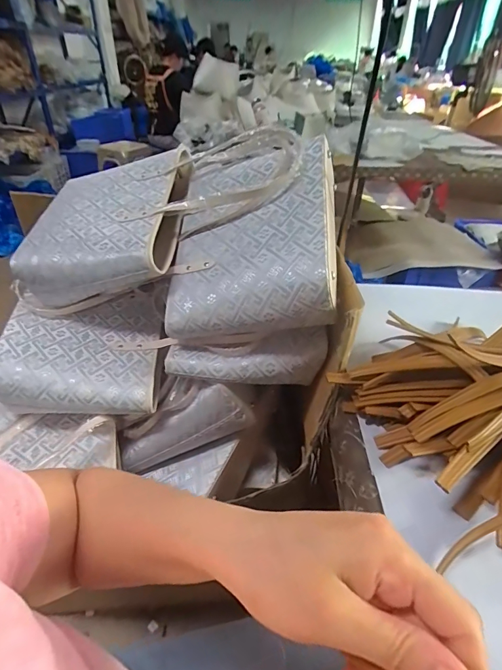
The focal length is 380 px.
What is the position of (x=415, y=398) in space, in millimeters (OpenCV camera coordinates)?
(222, 87, 509)

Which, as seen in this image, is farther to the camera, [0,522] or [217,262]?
[217,262]

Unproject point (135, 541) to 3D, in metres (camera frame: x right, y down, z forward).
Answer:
(-0.079, 0.142, 0.257)

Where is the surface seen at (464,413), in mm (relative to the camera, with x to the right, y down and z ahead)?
(257, 95, 453)

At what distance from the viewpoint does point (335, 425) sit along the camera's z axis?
1.787ft

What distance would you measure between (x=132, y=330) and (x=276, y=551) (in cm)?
58.9

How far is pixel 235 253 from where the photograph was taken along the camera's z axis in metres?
0.59

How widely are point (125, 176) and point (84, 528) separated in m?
0.65

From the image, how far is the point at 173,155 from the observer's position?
0.72 meters

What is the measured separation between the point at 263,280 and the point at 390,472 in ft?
1.00

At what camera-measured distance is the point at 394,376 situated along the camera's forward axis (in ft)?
1.72

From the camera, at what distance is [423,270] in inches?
76.07

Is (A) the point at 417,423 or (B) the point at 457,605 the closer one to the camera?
(B) the point at 457,605

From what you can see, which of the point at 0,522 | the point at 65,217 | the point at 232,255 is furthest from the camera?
the point at 65,217

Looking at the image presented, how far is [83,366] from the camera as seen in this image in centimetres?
62.9

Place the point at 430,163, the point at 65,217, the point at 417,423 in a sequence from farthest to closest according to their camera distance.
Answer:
1. the point at 430,163
2. the point at 65,217
3. the point at 417,423

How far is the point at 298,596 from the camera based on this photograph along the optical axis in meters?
0.16

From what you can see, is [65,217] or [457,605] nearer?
[457,605]

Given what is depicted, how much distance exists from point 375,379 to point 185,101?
81.80 inches

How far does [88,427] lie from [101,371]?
0.09 m

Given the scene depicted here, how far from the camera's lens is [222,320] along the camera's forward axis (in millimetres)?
564

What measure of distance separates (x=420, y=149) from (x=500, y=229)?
704 mm

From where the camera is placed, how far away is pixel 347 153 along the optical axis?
1623mm
